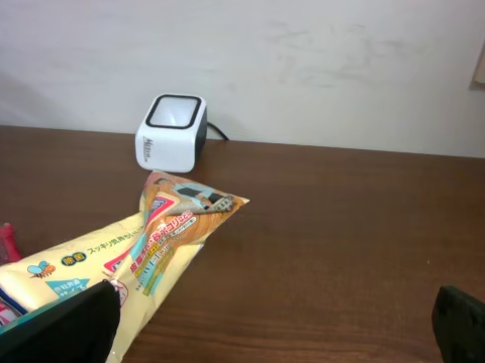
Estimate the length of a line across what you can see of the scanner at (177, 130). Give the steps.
True size: about 13.3 cm
Edges: (138, 163), (205, 107)
Size in the image = sqrt((205 - 138)^2 + (163 - 107)^2) = 87 px
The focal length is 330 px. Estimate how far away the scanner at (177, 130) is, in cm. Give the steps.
Depth = focal length * true size / size in the image = 330 * 13.3 / 87 = 50.4 cm
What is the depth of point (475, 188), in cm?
52.3
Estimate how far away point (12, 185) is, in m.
0.444
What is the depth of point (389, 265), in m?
0.355
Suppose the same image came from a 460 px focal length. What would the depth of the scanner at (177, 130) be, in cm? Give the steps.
Depth = focal length * true size / size in the image = 460 * 13.3 / 87 = 70.3 cm
